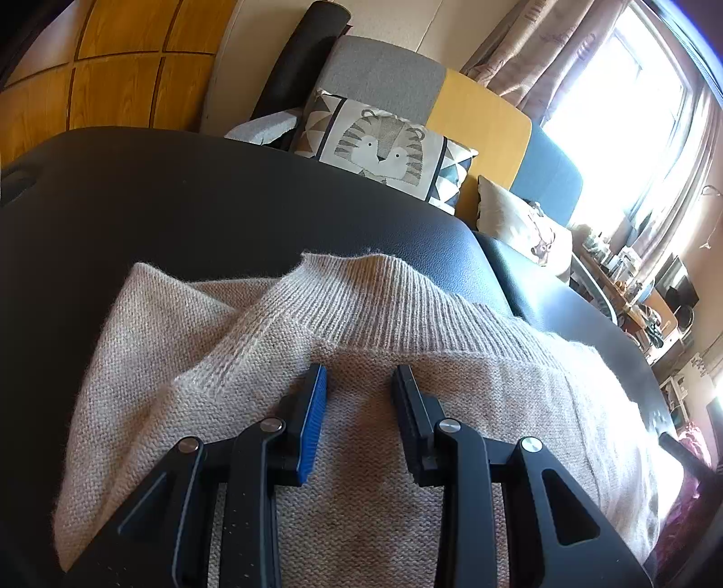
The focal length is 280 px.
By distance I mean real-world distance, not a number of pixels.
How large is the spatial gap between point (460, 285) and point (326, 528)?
0.241 m

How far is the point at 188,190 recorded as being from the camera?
21.5 cm

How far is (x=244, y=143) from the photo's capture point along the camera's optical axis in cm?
35.2

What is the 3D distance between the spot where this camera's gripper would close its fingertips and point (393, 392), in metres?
0.027

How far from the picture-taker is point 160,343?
0.335ft

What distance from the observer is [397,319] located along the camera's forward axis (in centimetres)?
14.4

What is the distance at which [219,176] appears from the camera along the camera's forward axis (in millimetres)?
254

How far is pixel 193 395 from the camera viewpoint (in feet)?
0.280

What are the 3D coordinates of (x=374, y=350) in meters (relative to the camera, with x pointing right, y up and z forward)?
(0.008, -0.021, 0.126)

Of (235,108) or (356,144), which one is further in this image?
(235,108)

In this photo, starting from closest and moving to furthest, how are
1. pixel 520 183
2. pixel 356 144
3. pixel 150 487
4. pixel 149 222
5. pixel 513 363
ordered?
pixel 150 487 → pixel 513 363 → pixel 149 222 → pixel 356 144 → pixel 520 183

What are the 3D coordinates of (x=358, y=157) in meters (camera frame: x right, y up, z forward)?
(0.004, 0.398, 0.689)

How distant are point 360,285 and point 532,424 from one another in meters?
0.123

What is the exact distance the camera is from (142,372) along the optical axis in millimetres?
90

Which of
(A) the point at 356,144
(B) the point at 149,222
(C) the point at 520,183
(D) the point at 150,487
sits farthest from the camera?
(C) the point at 520,183

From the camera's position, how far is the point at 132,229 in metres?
0.156

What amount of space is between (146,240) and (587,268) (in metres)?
1.732

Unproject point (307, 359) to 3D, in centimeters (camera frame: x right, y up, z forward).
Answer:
(-2.1, -2.4, 11.6)

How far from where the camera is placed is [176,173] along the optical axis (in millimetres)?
232

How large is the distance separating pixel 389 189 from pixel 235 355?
0.358 meters

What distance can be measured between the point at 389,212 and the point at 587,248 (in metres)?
1.513

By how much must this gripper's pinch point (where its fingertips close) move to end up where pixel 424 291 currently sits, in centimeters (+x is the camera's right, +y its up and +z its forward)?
(4.1, 4.2, 3.6)

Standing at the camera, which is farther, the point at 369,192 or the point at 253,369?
the point at 369,192

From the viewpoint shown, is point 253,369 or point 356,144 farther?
point 356,144

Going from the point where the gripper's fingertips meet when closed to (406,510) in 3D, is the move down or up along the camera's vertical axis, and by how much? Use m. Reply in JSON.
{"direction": "down", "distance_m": 0.039}

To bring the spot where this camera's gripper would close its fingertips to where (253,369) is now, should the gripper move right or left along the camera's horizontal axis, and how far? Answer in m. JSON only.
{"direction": "left", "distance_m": 0.040}

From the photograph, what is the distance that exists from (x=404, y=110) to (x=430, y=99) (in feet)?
0.330
